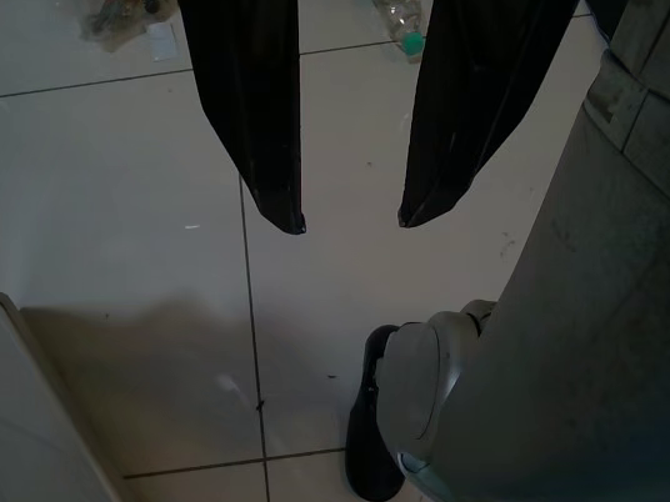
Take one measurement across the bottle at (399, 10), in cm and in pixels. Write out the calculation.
True size ≈ 5.6 cm
Edge pixels: (383, 19), (419, 1)
Apparent size = √((419 - 383)² + (19 - 1)²) = 40 px
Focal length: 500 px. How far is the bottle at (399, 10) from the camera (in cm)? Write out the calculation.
Depth = focal length × true size / apparent size = 500 × 5.6 / 40 = 70.0 cm
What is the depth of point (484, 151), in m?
0.086
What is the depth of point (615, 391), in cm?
10.5
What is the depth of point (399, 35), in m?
0.701
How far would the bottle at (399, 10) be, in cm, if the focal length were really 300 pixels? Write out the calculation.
Depth = focal length × true size / apparent size = 300 × 5.6 / 40 = 42.0 cm
